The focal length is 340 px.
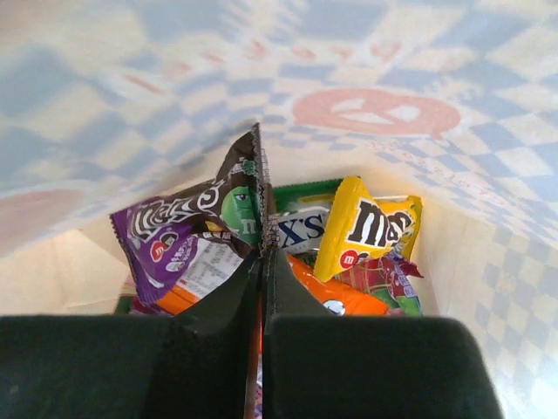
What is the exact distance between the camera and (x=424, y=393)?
0.095ft

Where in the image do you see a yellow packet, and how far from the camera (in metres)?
[362, 227], 0.205 metres

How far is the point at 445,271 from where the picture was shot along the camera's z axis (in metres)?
0.24

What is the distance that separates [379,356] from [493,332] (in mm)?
218

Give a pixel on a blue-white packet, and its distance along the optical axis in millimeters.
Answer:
(301, 229), 221 millimeters

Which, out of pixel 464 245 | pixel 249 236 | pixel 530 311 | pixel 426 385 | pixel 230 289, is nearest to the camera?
pixel 426 385

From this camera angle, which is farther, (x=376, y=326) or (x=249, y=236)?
(x=249, y=236)

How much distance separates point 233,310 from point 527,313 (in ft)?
0.58

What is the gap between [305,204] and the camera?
8.67 inches

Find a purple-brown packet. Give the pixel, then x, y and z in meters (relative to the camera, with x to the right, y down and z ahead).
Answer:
(187,245), at (-0.046, 0.015, 0.166)

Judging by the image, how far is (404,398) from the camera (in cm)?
2.9

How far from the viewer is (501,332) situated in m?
0.20

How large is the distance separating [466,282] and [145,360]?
9.38 inches

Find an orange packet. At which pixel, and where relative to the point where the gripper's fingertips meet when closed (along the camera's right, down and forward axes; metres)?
(344,296), offset (0.048, 0.035, 0.074)

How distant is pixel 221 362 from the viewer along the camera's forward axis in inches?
1.92

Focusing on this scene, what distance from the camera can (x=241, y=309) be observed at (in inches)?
3.24

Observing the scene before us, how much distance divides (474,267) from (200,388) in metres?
0.22

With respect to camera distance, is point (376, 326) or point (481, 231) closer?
point (376, 326)

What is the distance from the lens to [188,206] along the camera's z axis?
0.15 meters

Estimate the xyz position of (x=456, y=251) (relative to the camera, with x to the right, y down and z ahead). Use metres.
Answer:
(0.118, 0.025, 0.230)

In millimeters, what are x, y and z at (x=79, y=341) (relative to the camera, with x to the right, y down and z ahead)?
(-19, 12, 32)
